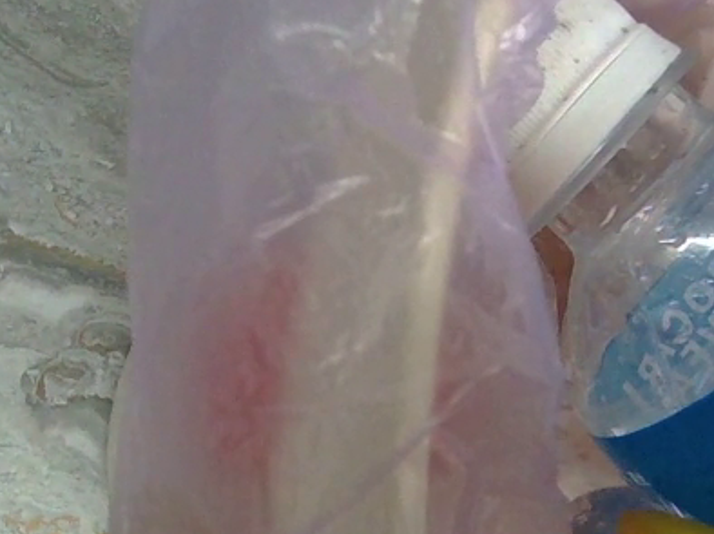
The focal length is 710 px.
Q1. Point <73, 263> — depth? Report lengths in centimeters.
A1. around 32.3cm

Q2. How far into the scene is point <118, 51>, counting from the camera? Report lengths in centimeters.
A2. around 34.7cm

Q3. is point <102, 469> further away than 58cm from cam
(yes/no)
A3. no

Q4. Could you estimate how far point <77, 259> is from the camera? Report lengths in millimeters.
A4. around 324mm

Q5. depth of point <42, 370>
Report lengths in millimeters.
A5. around 311mm

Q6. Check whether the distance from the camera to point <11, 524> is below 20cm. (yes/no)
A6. no

